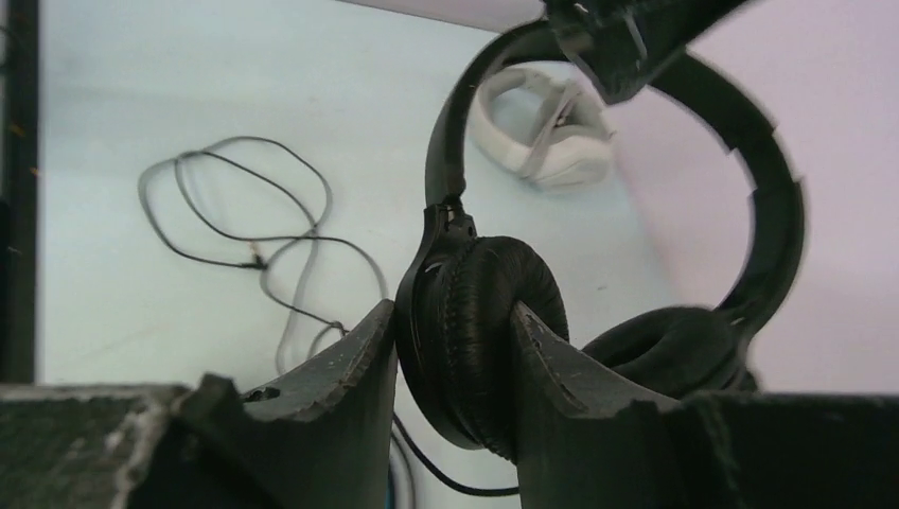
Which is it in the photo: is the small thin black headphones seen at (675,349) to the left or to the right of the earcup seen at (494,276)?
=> Right.
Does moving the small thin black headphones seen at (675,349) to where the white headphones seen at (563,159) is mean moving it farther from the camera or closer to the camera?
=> Farther.
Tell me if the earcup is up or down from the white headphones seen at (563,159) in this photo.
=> Down.
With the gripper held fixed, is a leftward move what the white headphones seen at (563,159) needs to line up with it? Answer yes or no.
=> Yes.
